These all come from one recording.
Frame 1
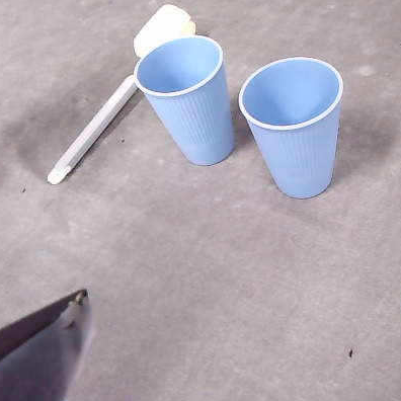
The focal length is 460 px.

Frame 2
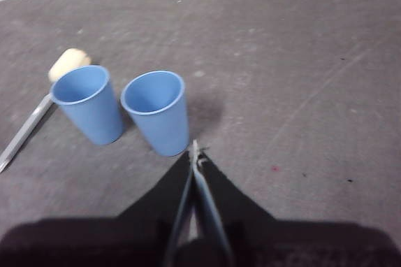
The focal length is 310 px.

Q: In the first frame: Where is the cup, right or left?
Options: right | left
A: right
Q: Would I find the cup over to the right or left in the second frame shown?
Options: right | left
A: left
